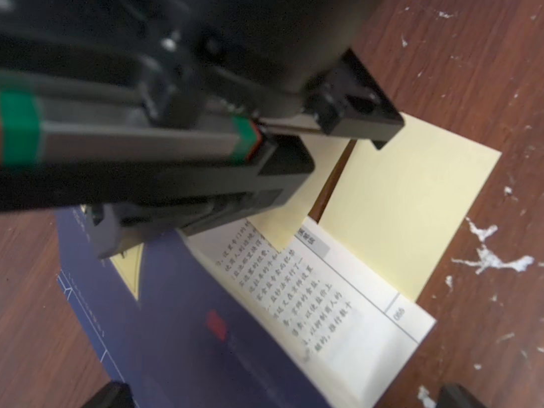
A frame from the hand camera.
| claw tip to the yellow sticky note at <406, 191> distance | 92 mm |
